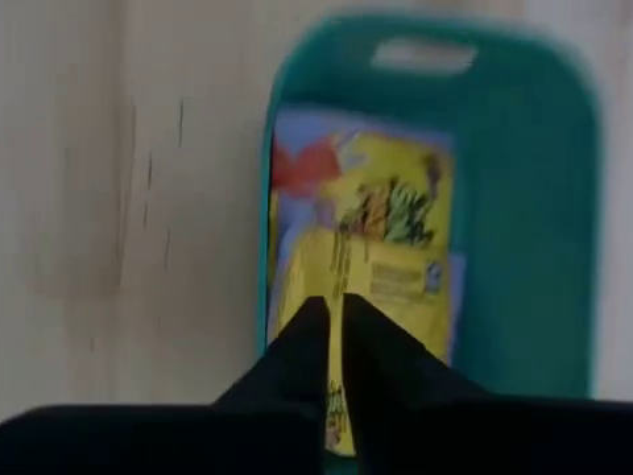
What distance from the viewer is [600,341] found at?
8.70 inches

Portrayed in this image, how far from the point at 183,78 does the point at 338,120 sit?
0.06 m

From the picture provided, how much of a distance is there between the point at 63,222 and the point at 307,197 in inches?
3.41

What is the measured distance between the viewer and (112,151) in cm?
14.9

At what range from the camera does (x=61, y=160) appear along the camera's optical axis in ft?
0.47

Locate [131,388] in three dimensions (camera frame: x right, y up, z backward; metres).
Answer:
(-0.069, -0.056, -0.154)

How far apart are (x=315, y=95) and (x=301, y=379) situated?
10.1 centimetres

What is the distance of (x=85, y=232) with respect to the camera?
0.482 feet

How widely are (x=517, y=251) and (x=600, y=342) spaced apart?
0.10 metres

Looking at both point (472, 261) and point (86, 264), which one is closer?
point (86, 264)

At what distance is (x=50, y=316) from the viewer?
5.68 inches

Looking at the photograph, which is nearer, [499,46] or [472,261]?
[499,46]

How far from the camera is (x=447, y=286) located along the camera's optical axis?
0.544 ft

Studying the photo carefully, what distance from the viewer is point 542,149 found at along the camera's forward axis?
0.16 meters

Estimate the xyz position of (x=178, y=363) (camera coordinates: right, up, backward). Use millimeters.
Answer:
(-52, -48, -159)

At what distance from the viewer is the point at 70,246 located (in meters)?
0.15
